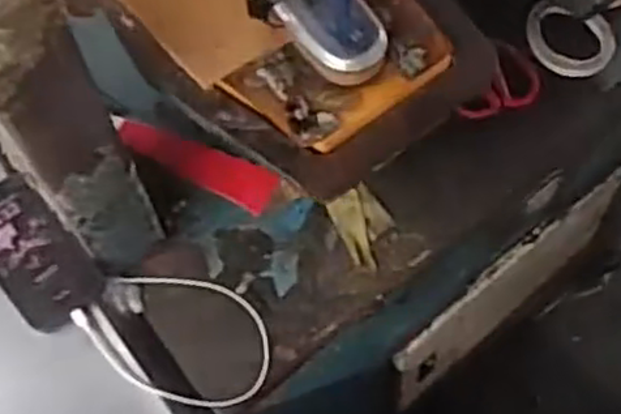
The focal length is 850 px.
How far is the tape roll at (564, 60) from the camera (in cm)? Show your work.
Endpoints: (526, 41), (616, 41)
True size ≈ 10.3 cm
Size in pixels = 616 - 526 = 90 px
Depth = focal length × true size / size in pixels = 850 × 10.3 / 90 = 97.3 cm
